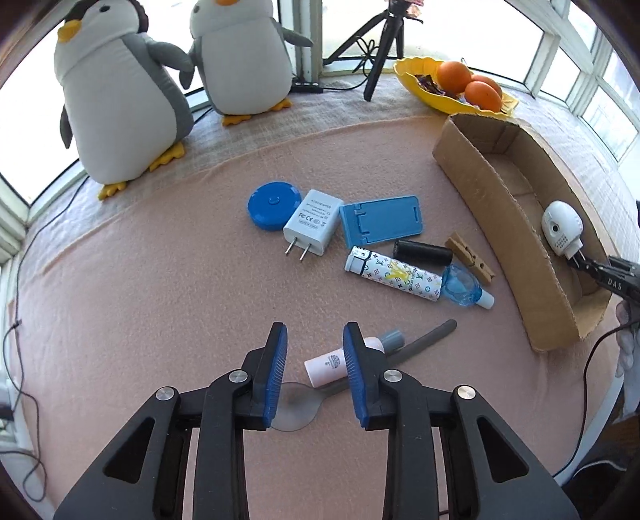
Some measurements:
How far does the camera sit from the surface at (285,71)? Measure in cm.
25.3 centimeters
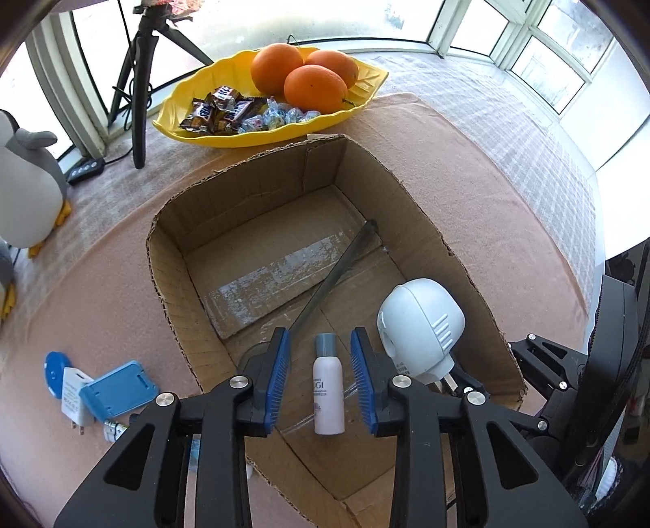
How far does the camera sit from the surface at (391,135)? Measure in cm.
27.6 centimeters
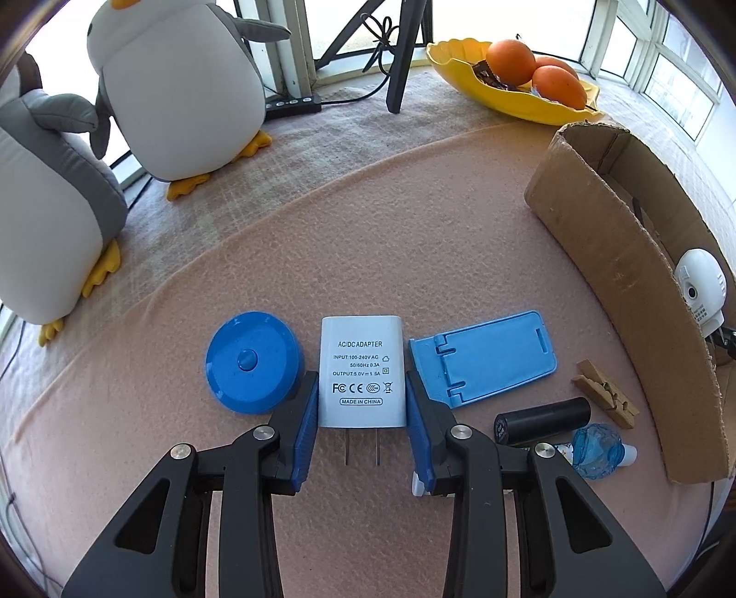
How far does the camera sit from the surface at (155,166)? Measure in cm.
16.1 centimeters
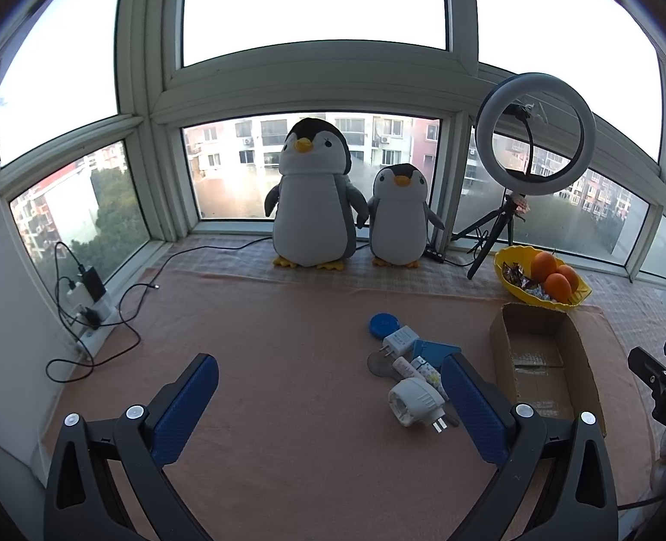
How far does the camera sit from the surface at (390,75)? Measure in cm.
38.1 centimeters
